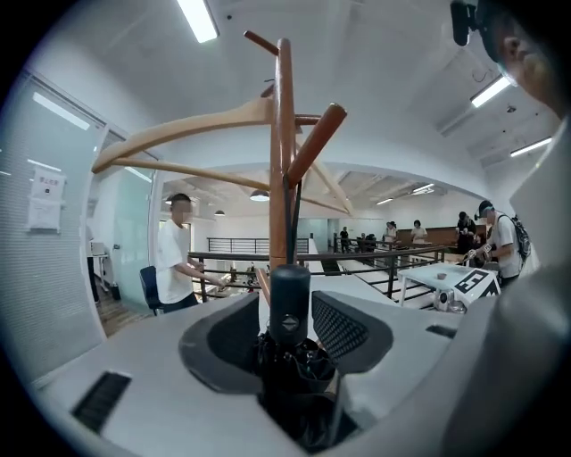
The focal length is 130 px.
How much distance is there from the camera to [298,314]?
100 millimetres

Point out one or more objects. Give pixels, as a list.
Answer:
- folded black fabric umbrella [293,375]
- thin dark strap [293,219]

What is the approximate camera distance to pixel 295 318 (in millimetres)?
100
